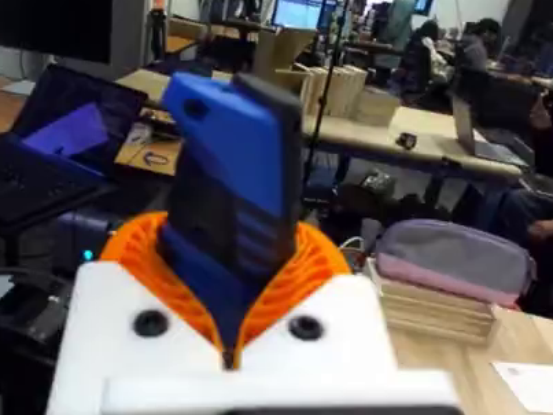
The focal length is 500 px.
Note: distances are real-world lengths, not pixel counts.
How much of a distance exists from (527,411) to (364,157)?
150.9 centimetres

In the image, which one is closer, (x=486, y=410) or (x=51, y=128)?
(x=486, y=410)

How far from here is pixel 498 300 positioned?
0.849 m

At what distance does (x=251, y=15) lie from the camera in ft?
11.892

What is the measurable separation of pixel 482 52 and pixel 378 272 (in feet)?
17.132

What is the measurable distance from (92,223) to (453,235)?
896 millimetres

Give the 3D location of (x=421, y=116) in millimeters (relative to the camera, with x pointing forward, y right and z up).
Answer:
(2834, 786, 502)

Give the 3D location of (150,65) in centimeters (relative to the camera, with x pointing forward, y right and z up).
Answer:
(269.2, -69.8, 78.8)

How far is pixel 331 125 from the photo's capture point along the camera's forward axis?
7.530 ft

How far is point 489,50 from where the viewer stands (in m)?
5.717

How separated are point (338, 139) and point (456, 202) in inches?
43.26

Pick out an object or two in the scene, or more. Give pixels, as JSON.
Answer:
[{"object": "screwdriver", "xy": [232, 193]}]

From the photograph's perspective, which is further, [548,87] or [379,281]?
[548,87]

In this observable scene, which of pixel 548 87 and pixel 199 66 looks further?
pixel 548 87

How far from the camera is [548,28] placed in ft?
18.096

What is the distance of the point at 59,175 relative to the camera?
0.966 meters

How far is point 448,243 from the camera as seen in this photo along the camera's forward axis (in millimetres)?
813

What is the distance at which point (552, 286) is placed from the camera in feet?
7.314
